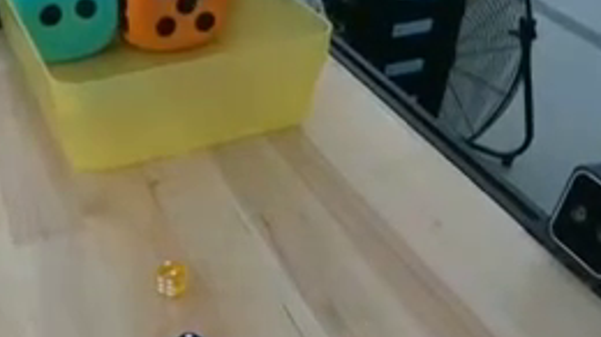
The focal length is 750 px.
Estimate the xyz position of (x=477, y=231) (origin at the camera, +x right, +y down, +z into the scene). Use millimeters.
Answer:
(96, 37, 442)

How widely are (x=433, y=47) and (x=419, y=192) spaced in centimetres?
41.9

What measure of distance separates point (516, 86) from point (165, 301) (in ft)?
5.877

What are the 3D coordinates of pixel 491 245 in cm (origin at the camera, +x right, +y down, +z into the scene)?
(10.1, 4.3, 43.3)

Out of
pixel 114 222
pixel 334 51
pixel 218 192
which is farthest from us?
pixel 334 51

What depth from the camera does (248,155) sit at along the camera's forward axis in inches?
19.32

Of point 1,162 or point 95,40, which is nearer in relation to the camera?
point 1,162

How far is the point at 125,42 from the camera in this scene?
23.96 inches

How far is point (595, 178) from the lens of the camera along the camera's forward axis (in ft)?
1.306

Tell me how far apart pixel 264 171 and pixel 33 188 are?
0.145 m

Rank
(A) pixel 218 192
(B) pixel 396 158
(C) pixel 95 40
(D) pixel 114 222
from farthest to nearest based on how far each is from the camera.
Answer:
(C) pixel 95 40 → (B) pixel 396 158 → (A) pixel 218 192 → (D) pixel 114 222

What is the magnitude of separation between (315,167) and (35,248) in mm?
182

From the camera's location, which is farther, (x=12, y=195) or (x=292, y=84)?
(x=292, y=84)

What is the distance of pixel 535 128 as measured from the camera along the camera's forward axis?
2.300 m

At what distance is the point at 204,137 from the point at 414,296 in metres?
0.174

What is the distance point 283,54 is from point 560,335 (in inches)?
8.96

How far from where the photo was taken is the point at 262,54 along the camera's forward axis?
0.475 m

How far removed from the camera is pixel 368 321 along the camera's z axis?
1.234 ft

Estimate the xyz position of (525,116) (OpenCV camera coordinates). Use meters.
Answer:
(0.580, -0.130, 2.157)

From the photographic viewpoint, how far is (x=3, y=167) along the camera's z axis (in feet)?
1.503

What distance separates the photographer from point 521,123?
7.135ft

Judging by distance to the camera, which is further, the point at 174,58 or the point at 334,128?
the point at 174,58

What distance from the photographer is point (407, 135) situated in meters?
0.525
